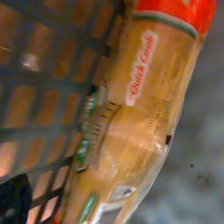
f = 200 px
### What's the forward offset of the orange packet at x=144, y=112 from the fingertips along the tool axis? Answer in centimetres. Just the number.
6.7

